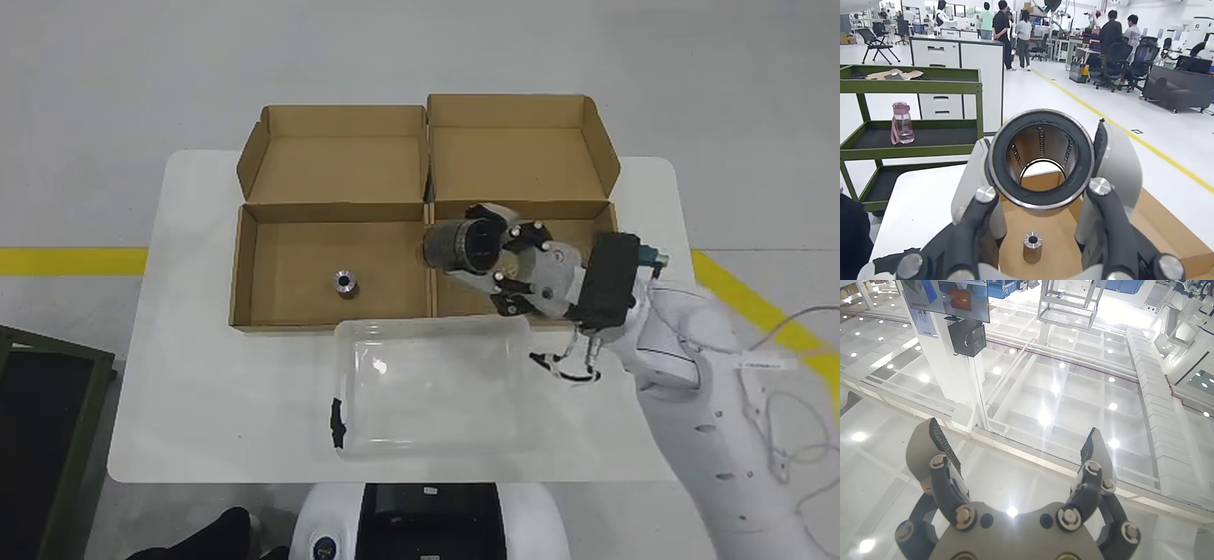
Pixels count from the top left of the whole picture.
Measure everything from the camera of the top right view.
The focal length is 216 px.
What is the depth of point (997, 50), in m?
1.763
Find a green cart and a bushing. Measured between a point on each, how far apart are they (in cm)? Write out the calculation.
Green cart: pixel (881, 126), depth ~ 117.4 cm
Bushing: pixel (1032, 246), depth ~ 40.6 cm
Offset in the image plane ~ 97.0 cm
Depth offset = 117.4 - 40.6 = 76.8 cm
Straight-line distance = sqrt(offset in the image plane**2 + depth offset**2) = sqrt(97.0**2 + 76.8**2) = 123.7 cm
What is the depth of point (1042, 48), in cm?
549.6
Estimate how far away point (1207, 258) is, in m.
0.393
